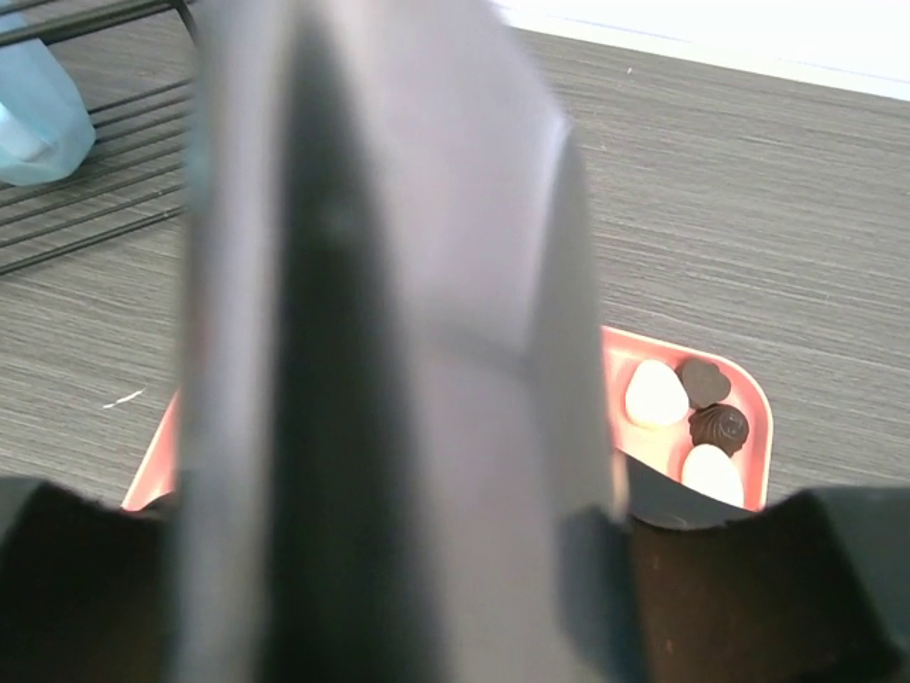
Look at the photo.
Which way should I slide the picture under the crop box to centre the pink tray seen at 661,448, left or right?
Left.
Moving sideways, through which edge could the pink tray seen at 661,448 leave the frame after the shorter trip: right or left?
Right.
